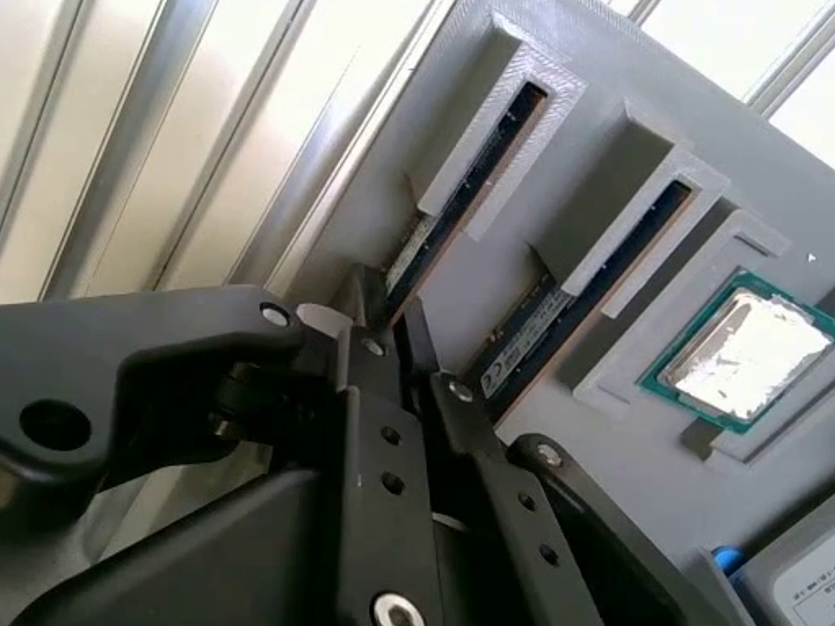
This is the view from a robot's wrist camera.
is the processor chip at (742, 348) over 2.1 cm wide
Yes
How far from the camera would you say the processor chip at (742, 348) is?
156 mm
